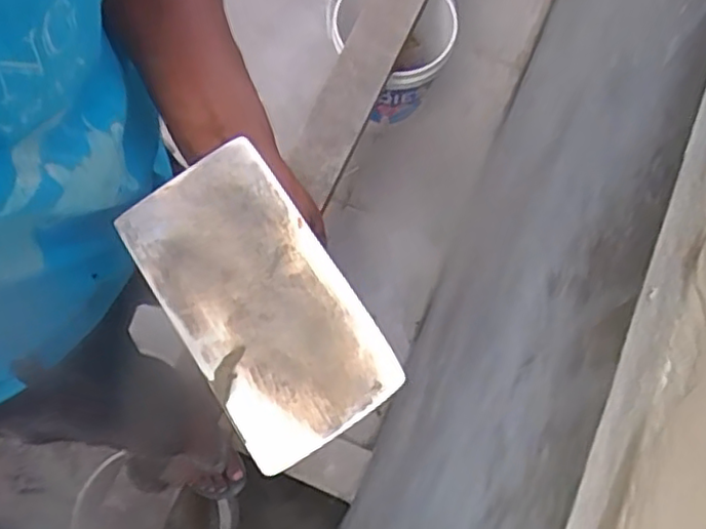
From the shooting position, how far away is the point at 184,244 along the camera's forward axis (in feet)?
1.186

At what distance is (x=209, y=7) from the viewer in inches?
16.95

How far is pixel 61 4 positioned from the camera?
0.916 feet

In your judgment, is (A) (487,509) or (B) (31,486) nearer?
(A) (487,509)

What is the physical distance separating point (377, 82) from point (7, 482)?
1.221 metres

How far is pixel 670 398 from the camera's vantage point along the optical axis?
167 mm

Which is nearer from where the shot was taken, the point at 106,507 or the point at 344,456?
the point at 106,507

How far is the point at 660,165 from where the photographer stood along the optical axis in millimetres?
317

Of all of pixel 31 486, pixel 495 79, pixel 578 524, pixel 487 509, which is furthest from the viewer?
pixel 495 79

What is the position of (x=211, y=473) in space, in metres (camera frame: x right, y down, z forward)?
(-0.248, 0.367, 1.200)

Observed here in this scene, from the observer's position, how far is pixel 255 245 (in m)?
0.359

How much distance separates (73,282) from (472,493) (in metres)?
0.283

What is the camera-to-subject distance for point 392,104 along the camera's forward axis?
1.665 metres

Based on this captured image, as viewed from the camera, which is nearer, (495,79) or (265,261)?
(265,261)

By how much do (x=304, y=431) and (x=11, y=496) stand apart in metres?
1.487

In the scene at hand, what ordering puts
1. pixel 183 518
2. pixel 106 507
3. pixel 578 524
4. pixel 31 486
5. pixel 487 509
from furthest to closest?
1. pixel 31 486
2. pixel 183 518
3. pixel 106 507
4. pixel 487 509
5. pixel 578 524

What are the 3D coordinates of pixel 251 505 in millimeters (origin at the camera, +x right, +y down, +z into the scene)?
(-219, 523, 1483)

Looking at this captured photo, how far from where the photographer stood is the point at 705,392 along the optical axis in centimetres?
16.9

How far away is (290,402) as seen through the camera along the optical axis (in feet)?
1.108

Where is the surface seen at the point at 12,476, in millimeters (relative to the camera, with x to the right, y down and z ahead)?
(-782, 487, 1544)

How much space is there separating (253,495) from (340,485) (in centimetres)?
20.0

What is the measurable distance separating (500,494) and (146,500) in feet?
3.342

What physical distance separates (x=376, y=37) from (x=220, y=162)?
3.958 feet
